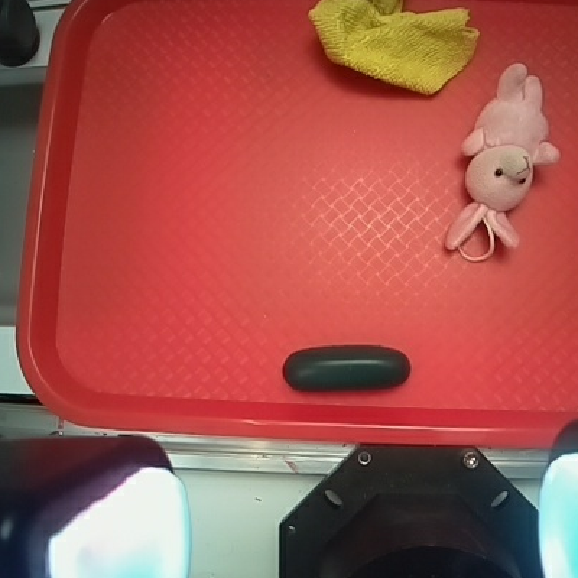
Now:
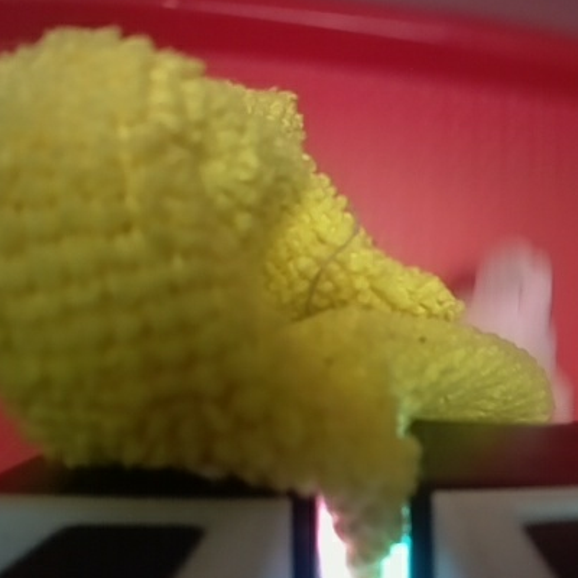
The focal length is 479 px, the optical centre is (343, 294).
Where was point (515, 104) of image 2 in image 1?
[511, 9]
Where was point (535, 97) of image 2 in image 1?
[524, 4]
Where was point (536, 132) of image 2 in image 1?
[527, 24]
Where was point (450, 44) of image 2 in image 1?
out of view
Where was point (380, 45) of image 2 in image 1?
out of view
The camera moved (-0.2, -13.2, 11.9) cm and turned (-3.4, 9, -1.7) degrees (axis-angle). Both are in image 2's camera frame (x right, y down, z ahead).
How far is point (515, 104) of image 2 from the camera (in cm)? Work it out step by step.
In image 1: (511, 9)
Lens distortion: too large to triangulate
Depth by eye ≈ 20.0 cm
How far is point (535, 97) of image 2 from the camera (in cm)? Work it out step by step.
In image 1: (524, 4)
Lens distortion: too large to triangulate
Depth by eye ≈ 20.2 cm
